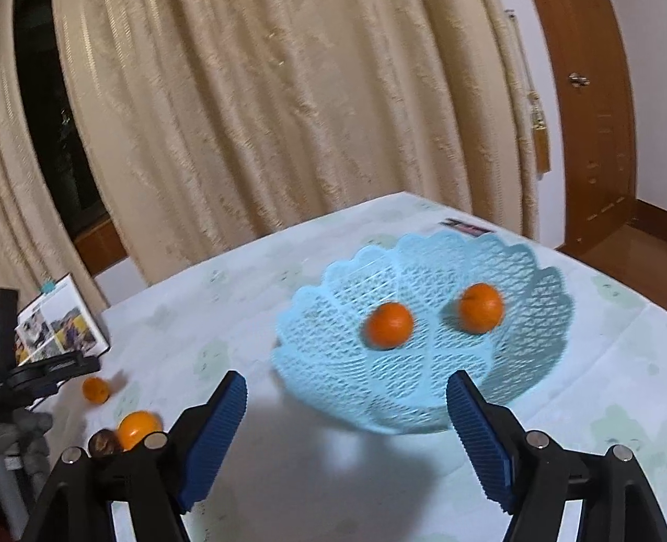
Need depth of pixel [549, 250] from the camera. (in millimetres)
309 mm
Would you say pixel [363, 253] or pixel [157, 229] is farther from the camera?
pixel [157, 229]
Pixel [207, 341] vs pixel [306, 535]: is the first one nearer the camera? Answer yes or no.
no
